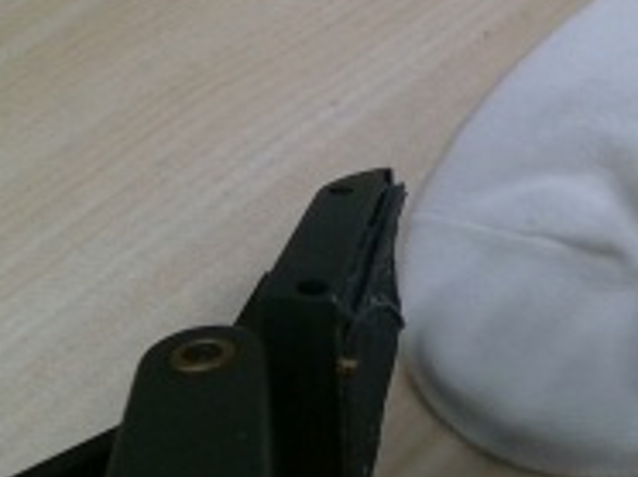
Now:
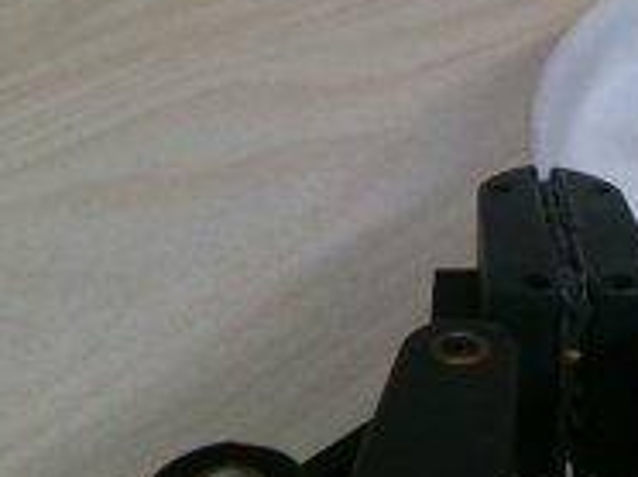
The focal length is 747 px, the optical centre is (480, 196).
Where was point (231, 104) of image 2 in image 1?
out of view
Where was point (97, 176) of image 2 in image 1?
out of view
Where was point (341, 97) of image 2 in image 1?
out of view
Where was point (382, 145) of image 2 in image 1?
out of view
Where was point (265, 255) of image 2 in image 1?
out of view
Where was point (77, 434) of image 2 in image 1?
out of view
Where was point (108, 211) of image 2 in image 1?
out of view
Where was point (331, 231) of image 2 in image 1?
out of view
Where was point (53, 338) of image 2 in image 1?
out of view
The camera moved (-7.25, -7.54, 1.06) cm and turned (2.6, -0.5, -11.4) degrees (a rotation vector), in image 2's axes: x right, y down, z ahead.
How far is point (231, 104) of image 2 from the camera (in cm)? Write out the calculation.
Same point in image 1: out of view, so can't triangulate
Estimated depth ≈ 15.0 cm
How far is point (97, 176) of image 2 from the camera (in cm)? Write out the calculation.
Same point in image 1: out of view, so can't triangulate
Estimated depth ≈ 13.9 cm
